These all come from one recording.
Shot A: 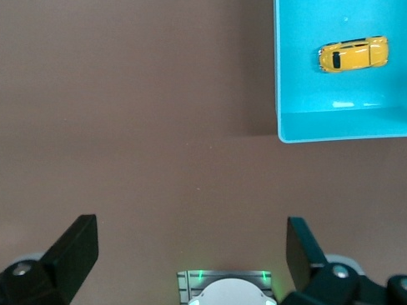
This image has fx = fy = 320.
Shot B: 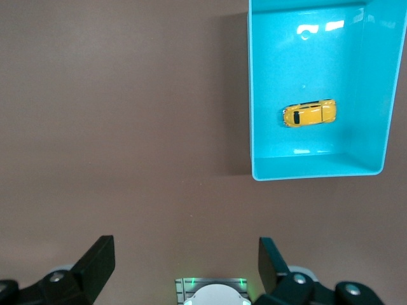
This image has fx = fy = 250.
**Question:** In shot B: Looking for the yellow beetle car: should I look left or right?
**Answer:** right

